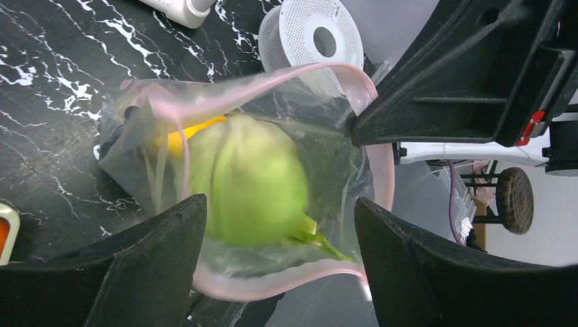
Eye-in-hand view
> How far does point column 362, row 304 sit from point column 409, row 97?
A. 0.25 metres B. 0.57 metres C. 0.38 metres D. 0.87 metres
B. 0.57 metres
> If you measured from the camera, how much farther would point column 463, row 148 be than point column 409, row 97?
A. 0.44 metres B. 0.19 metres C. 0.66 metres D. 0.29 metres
D. 0.29 metres
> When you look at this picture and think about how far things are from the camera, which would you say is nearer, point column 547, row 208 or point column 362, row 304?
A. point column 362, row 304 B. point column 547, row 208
A. point column 362, row 304
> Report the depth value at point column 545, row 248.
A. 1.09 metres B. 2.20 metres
B. 2.20 metres
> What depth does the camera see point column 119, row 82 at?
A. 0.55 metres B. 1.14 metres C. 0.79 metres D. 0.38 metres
D. 0.38 metres
